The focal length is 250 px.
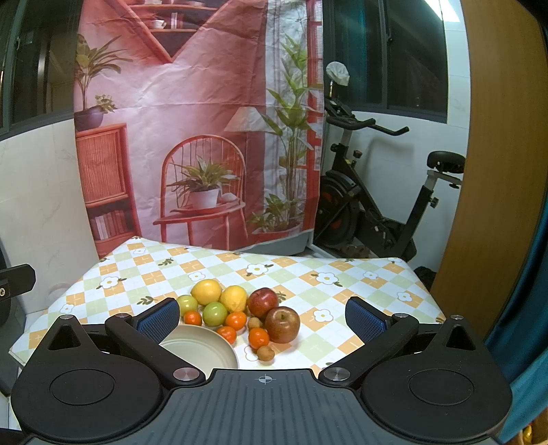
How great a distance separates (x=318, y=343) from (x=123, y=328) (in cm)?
41.2

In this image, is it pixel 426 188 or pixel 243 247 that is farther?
pixel 243 247

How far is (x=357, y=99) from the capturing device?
1.618 meters

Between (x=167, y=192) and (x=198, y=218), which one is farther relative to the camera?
(x=198, y=218)

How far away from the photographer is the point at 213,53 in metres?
0.866

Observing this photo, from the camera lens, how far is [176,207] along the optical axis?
1.069 metres

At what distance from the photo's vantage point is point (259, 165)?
1.228 metres

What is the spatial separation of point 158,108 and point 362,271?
92.9 centimetres

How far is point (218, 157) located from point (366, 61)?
1426mm

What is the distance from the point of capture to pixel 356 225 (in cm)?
146.0

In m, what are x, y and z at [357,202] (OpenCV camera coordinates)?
(0.556, -0.218, 1.412)

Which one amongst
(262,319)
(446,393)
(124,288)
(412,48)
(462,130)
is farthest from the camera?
(412,48)

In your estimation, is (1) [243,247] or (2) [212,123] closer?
(2) [212,123]

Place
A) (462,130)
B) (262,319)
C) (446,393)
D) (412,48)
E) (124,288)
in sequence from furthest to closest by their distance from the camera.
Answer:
(412,48), (462,130), (124,288), (262,319), (446,393)

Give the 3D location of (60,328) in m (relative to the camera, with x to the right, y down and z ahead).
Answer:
(-0.074, 0.033, 0.068)

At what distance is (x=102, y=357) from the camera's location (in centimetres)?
5.6

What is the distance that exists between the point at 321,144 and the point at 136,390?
1503 millimetres

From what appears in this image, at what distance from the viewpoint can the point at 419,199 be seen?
105.7 cm

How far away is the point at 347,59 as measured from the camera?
1580 millimetres

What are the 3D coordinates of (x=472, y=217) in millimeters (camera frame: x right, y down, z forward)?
(691, -73, 628)

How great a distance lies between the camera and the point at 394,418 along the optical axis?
38mm

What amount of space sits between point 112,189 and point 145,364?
100.8 cm

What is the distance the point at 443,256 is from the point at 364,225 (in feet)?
2.233
